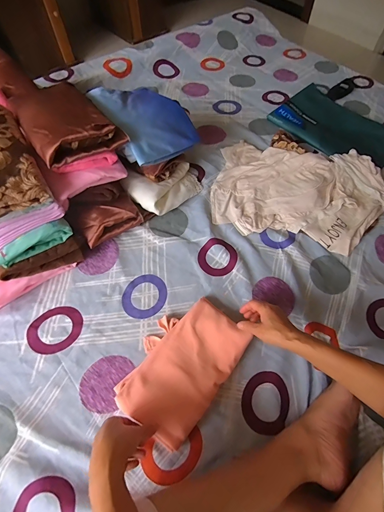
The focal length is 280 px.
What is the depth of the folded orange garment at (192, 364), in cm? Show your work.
Endpoints: (218, 309), (139, 423)
Real size ≈ 24.6 cm
Size in the image = √((218 − 139)² + (423 − 309)²) = 139 px
Distance from the camera = focal length × real size ÷ size in the image = 280 × 24.6 ÷ 139 = 49.6 cm
